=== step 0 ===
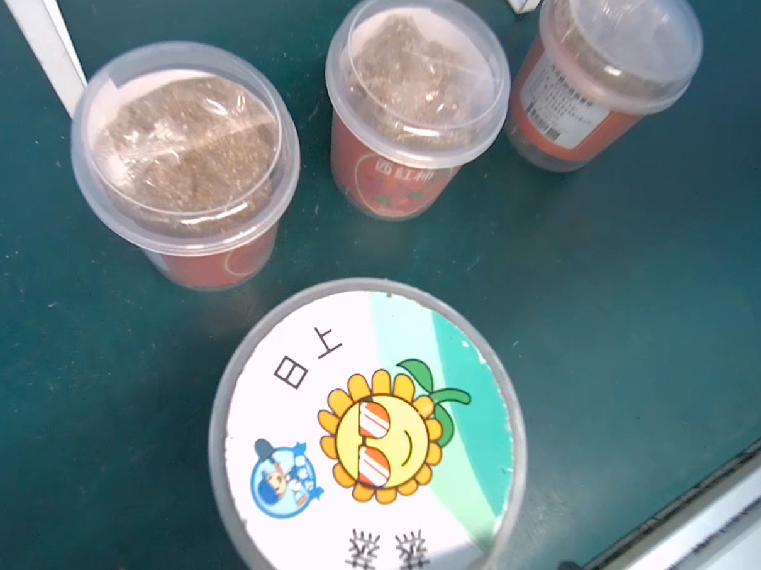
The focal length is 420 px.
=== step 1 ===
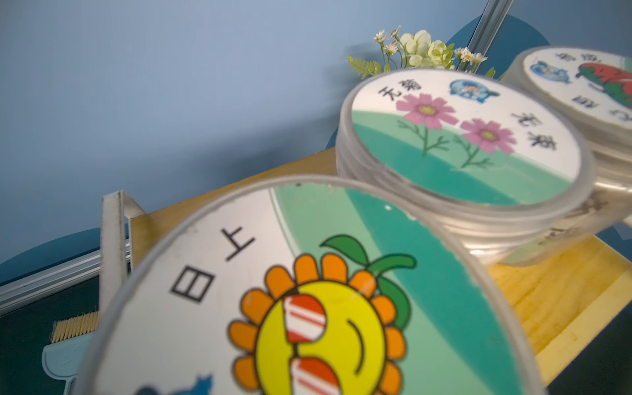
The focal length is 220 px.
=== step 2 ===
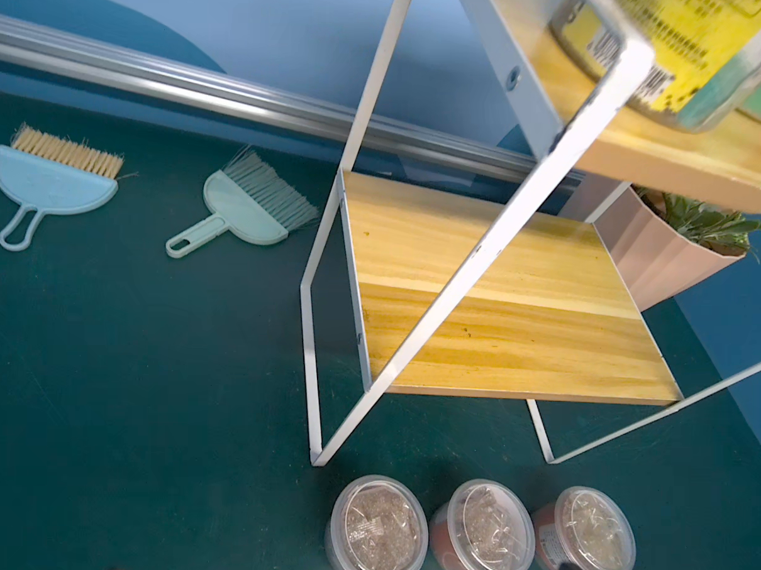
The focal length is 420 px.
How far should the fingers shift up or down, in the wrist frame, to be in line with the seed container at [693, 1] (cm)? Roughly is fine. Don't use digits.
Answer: up: eleven centimetres
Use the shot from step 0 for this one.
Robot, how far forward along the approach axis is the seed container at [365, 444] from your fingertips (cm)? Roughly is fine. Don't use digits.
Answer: two centimetres
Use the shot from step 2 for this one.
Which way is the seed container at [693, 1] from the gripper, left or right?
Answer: right
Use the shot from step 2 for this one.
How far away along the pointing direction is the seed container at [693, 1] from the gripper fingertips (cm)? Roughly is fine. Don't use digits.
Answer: ten centimetres
